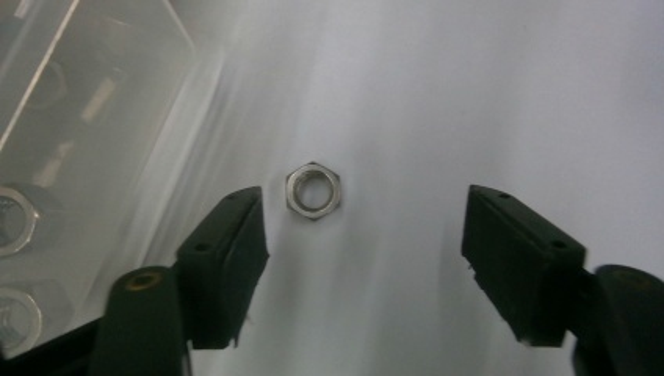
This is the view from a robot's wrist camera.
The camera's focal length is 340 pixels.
Input: Find the depth of the spot at pixel (561, 21). Report lengths in cm. Leave out the unit.
Output: 15.8
Input: distance from camera to the spot at pixel (232, 119) in cm? Leave out the unit.
Output: 14.2
Input: Distance of the spot at pixel (230, 159) relative to the spot at pixel (232, 119) in cm? Leave out the unit.
Output: 1.7
